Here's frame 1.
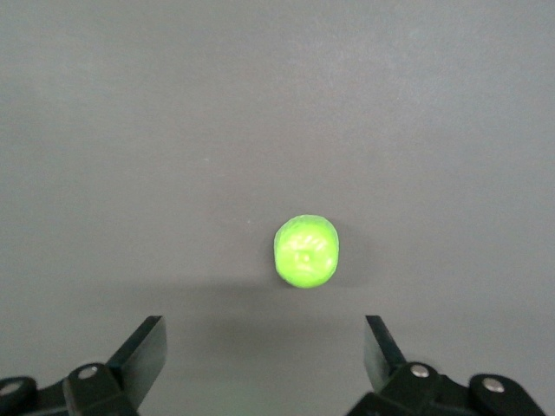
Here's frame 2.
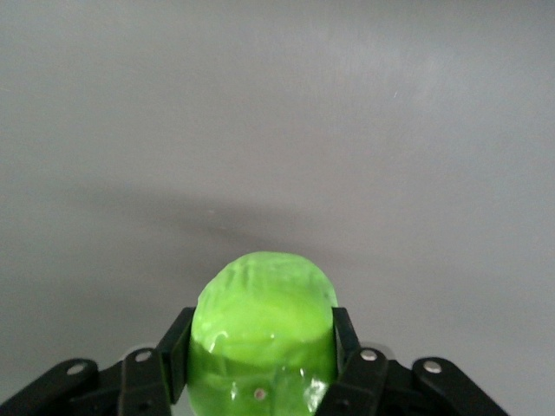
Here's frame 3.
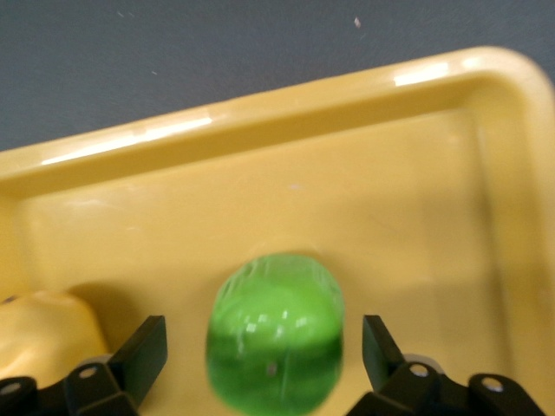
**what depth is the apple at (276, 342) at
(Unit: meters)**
~0.135 m

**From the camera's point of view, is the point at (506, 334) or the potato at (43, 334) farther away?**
the point at (506, 334)

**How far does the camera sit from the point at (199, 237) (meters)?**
~0.200 m

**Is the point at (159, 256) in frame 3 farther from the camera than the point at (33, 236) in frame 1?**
no

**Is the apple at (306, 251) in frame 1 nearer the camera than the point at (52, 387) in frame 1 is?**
no

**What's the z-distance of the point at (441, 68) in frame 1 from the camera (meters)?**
~0.355 m

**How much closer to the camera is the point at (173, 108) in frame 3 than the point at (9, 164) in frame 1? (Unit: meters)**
0.205 m

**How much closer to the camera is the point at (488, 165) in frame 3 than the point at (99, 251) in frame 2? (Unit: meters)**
0.245 m

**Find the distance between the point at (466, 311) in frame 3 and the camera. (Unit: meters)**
~0.197 m

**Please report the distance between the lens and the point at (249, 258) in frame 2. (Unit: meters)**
~0.160 m

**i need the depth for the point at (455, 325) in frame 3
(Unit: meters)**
~0.198 m

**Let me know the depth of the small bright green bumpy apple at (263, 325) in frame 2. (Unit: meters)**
~0.126 m

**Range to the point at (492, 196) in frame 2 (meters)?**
~0.387 m

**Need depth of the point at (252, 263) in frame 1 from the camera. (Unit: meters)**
~0.393 m

